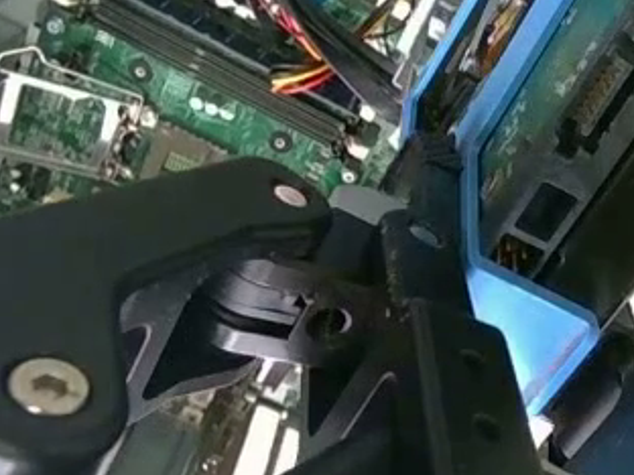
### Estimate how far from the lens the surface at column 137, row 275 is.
8.6 centimetres

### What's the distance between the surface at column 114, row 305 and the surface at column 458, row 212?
6.7 centimetres

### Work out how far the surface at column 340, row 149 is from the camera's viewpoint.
40.2 centimetres

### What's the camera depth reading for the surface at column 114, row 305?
8.1 centimetres

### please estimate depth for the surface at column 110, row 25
39.8 centimetres

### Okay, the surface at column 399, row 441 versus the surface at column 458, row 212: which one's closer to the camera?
The surface at column 399, row 441

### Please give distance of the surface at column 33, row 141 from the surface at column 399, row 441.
40.2 centimetres

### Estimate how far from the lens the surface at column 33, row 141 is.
44.5 centimetres

